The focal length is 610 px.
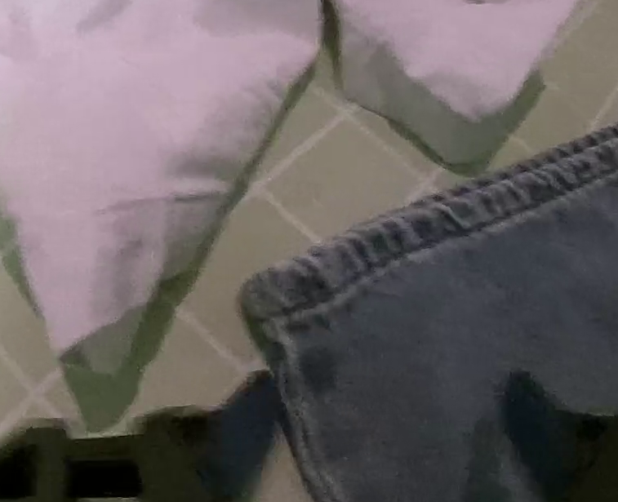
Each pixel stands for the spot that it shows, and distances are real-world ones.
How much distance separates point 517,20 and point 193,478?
195 millimetres

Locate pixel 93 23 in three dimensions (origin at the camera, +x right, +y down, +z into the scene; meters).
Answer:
(-0.072, -0.072, 0.178)

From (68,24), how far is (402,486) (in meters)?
0.171

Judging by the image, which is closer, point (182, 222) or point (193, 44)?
point (182, 222)

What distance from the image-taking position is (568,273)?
0.649ft

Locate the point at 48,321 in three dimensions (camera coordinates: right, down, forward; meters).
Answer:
(-0.055, 0.015, 0.119)

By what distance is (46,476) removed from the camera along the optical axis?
8.0 cm

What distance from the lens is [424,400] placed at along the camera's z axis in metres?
0.168

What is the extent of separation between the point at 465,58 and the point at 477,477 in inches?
5.44

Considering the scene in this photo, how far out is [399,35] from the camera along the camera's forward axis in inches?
7.91

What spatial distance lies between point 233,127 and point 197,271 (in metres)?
0.044

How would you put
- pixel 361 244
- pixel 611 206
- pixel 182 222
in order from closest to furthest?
pixel 182 222
pixel 361 244
pixel 611 206

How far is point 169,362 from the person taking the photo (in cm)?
15.9

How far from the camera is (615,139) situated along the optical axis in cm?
22.5

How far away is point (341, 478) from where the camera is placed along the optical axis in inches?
6.08

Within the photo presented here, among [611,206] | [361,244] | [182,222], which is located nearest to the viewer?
[182,222]

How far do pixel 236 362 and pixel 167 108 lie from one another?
7.3 cm

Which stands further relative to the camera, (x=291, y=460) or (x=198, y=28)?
(x=198, y=28)

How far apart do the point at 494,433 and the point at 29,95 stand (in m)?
0.163

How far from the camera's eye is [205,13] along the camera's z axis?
196mm

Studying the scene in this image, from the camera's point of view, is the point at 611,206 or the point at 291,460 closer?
the point at 291,460

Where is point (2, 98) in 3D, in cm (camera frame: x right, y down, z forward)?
(-8.3, -3.9, 14.3)

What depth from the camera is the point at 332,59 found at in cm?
21.8
